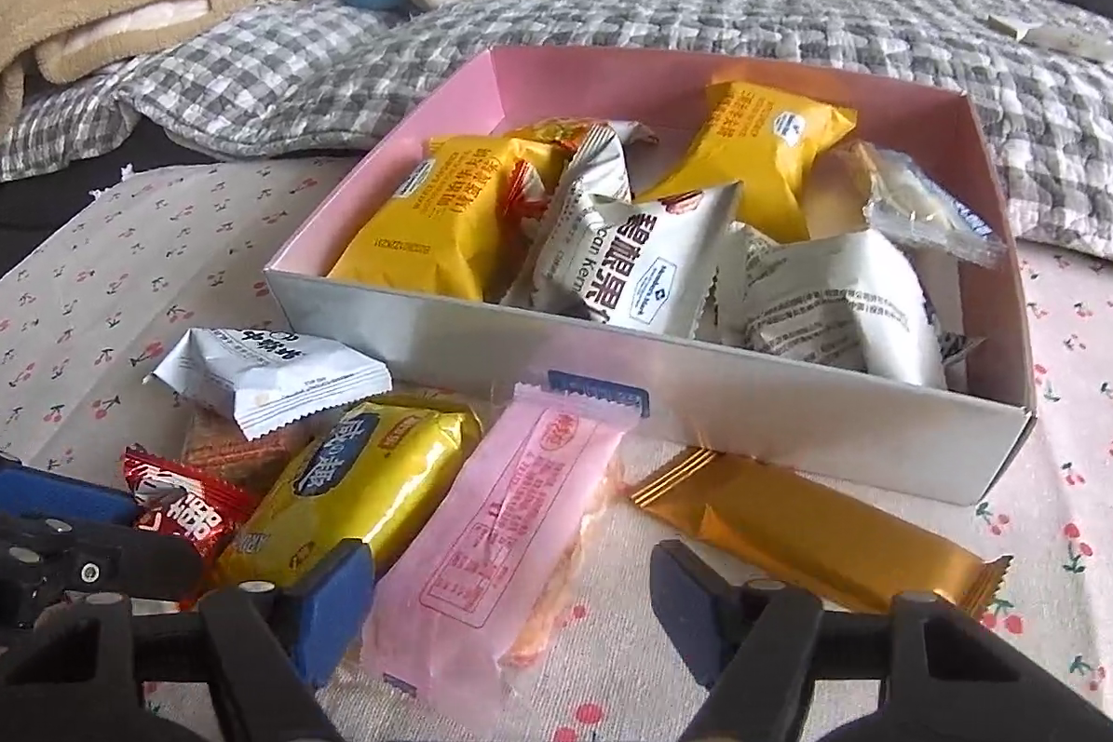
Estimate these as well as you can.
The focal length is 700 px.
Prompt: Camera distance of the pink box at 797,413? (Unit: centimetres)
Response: 18.1 cm

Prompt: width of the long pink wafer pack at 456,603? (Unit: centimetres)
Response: 3.3 cm

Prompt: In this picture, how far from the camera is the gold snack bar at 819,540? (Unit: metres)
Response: 0.163 m

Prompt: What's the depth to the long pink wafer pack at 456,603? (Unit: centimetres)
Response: 15.0 cm

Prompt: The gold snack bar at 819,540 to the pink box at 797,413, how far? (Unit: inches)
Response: 1.4 in

